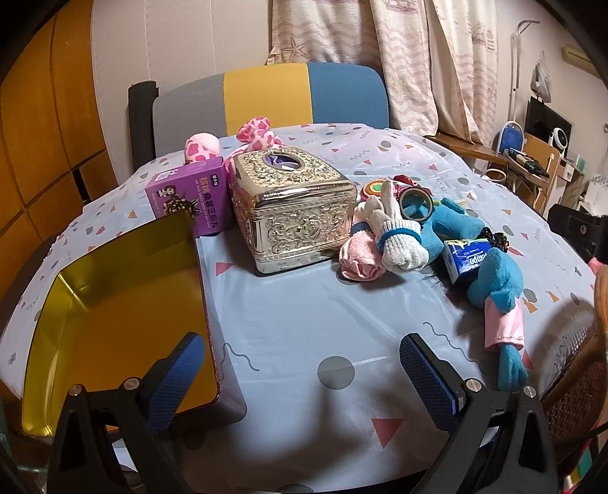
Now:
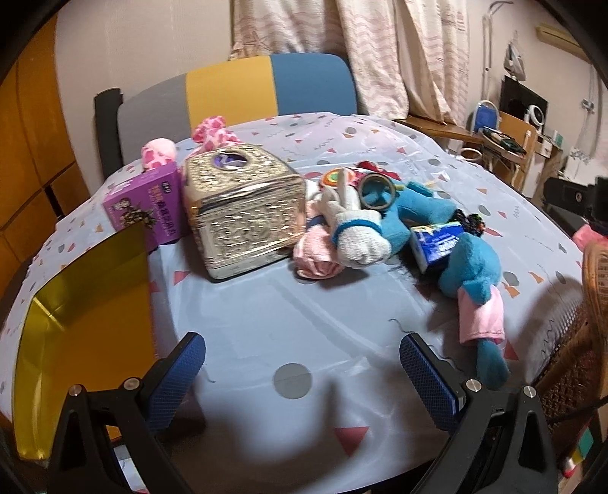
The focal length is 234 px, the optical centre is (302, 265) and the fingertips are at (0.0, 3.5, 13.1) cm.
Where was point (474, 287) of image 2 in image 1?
[501, 297]
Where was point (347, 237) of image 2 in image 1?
[393, 243]
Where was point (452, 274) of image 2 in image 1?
[480, 285]
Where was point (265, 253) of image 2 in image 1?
[312, 252]
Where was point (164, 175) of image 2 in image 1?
[213, 168]
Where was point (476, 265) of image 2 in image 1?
[503, 277]
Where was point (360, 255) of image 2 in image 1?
[404, 260]
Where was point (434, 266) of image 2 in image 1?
[464, 278]
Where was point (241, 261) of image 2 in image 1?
[289, 258]
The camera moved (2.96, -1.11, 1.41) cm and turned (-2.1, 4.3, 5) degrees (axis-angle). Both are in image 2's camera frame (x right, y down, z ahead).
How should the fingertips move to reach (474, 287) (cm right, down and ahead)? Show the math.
In image 1: (501, 297)
Lens distortion: large, but it mostly cancels out here
Corrected for the turn = (501, 297) rotated by (2.1, -4.3, -5) degrees = (474, 271)
Disparity in y = 271 − 287 = -16 px
Pixels from centre = 271 − 265 = 6 px
Depth = (focal length × move down − pixels from centre × move ahead) / disparity = (234 × (-1.11) − 6 × 1.41) / (-16) = (-259.74 − 8.46) / (-16) = -268.2 / (-16) = 16.8 cm
Right of the camera ≈ 15.6 cm
Down from the camera ≈ 2.0 cm
Offset = (right, down, depth) − fingertips = (15.6, 2.0, 16.8) − (0.0, 3.5, 13.1) = (15.6, -1.5, 3.7) cm
Between the fingers? no
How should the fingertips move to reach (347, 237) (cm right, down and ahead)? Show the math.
In image 1: (393, 243)
Lens distortion: too large to triangulate
Estimated depth ≈ 20.7 cm
Right of the camera = (x − centre x) × depth / focal length = (347 − 302) × 20.7 / 234 = 4.0 cm
Down from the camera = (y − centre y) × depth / focal length = (237 − 265) × 20.7 / 234 = -2.5 cm
Offset = (right, down, depth) − fingertips = (4.0, -2.5, 20.7) − (0.0, 3.5, 13.1) = (4.0, -6.0, 7.6) cm
Between the fingers? no
